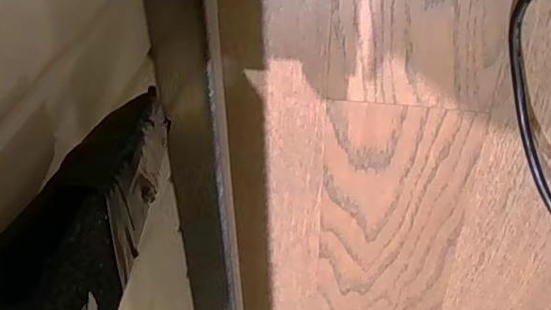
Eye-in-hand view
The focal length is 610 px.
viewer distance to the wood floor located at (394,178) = 51.0 cm
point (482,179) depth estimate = 49.8 cm
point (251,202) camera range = 55.1 cm
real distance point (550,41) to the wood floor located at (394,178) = 16.5 cm
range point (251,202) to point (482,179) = 19.9 cm
